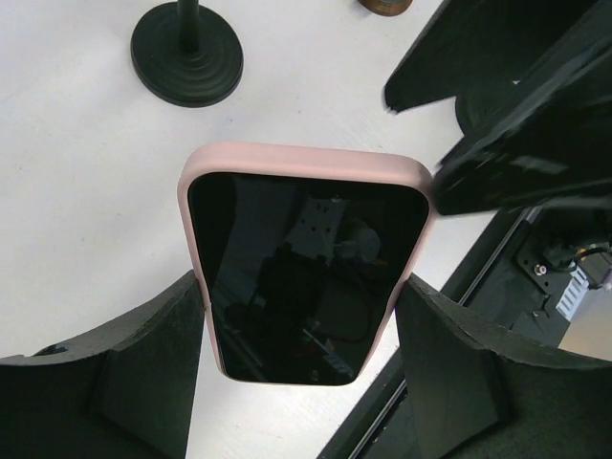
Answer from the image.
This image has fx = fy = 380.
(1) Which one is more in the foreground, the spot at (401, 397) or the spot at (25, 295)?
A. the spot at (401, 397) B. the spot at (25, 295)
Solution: B. the spot at (25, 295)
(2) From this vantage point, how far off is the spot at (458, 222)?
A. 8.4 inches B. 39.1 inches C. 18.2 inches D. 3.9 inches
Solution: C. 18.2 inches
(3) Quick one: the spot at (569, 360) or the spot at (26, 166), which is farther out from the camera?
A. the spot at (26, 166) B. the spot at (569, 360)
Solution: A. the spot at (26, 166)
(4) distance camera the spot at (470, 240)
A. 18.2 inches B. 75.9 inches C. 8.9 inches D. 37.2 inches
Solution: A. 18.2 inches
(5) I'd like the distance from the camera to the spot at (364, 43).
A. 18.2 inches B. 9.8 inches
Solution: A. 18.2 inches
